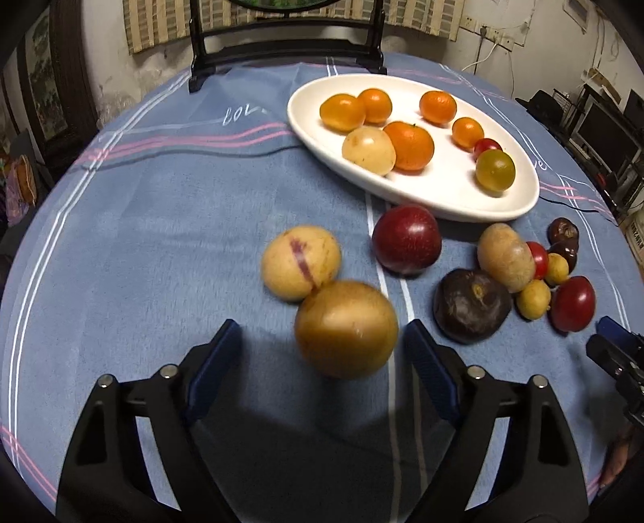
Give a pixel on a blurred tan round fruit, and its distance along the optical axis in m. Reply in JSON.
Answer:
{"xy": [346, 328], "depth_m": 0.091}

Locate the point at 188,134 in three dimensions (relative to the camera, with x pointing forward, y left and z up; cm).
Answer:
(21.4, 14.3, 12.9)

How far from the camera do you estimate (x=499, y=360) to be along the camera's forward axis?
107 millimetres

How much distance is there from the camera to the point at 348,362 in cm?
8.8

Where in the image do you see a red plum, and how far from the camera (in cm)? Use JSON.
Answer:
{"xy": [407, 239], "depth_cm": 11.7}

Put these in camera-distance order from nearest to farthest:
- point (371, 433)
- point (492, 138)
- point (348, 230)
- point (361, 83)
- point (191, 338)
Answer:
point (371, 433) < point (191, 338) < point (348, 230) < point (492, 138) < point (361, 83)

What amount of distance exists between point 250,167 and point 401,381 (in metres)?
0.18

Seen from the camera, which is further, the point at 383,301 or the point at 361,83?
the point at 361,83

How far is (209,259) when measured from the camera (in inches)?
5.37

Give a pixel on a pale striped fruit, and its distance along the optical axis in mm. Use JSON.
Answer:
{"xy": [300, 262], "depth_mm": 105}

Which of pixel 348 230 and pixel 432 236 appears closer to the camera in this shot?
pixel 432 236

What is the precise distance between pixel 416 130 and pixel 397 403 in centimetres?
18.0

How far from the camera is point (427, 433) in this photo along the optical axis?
0.09 metres

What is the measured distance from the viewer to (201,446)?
8.0 centimetres

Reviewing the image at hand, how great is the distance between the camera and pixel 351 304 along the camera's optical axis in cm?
9.7

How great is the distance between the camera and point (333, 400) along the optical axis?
99 millimetres

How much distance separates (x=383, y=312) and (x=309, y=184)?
4.52 inches

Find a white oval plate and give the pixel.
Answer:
(511, 205)

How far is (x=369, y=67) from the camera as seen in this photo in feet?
1.23

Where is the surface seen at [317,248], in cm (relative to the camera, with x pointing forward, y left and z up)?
(10.9, 0.2, 0.3)

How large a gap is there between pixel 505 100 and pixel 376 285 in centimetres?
59.6
